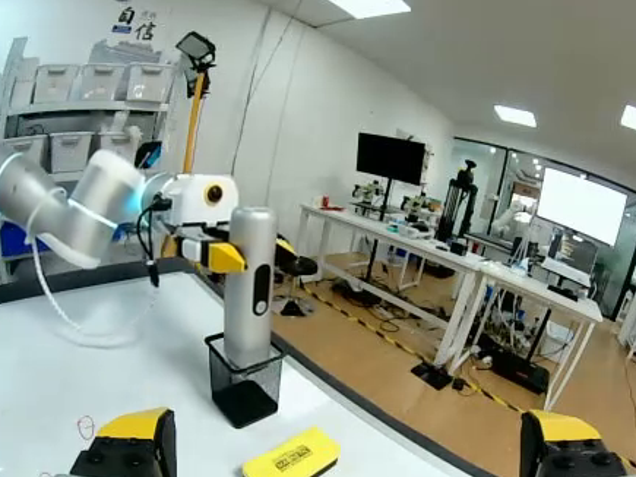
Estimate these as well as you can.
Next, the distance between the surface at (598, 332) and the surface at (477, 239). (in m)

2.52 m.

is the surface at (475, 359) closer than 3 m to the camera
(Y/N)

Y.

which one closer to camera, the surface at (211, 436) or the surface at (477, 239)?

The surface at (211, 436).

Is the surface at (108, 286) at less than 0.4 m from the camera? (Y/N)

N.

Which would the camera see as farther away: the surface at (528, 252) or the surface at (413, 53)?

The surface at (413, 53).

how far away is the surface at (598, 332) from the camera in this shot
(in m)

2.76 m.

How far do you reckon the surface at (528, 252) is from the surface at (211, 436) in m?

2.87 m.

